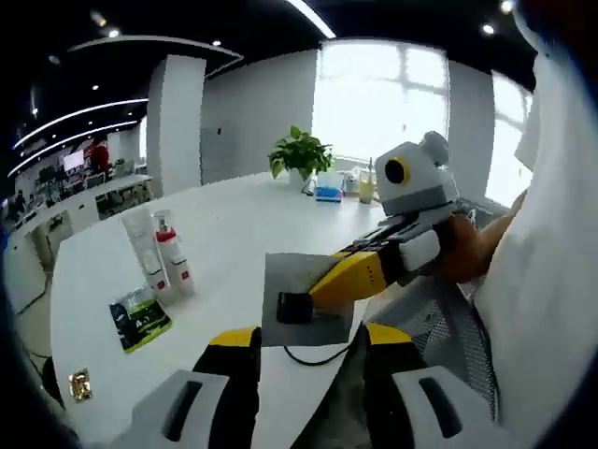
### So how far away from us is pixel (221, 171) in this picture (inches)? Roughly is fine. Leave out the unit.
120

### Distance of pixel (374, 286) from camera < 2 inches?
No.

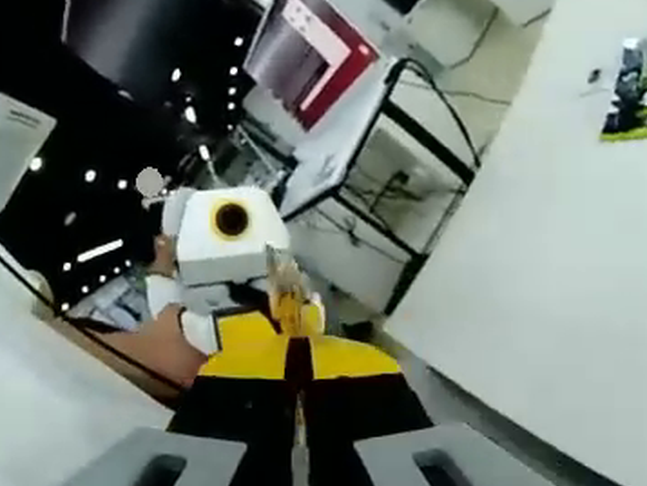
### So how far away from us is pixel (323, 140) in this picture (inches)? Roughly is fine. Leave out the unit.
26

### Distance of pixel (568, 138) from camera < 30 inches?
Yes.

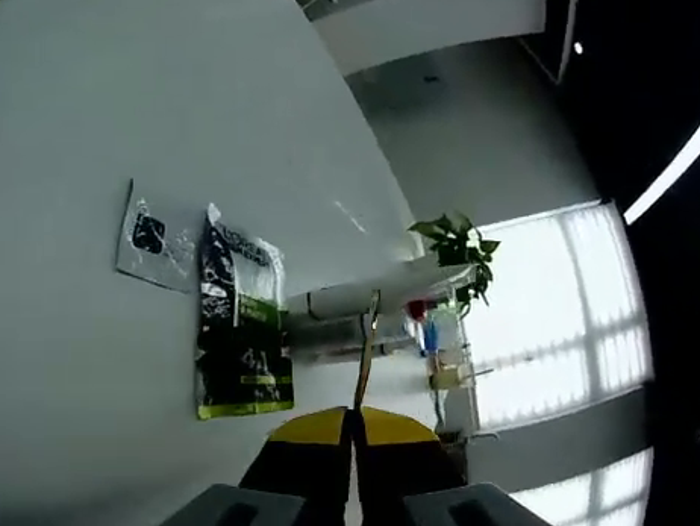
### So how far away from us is pixel (561, 52) in this picture (inches)? Roughly is fine. Leave out the unit.
82

### Distance of pixel (494, 457) from camera < 200 inches?
Yes.

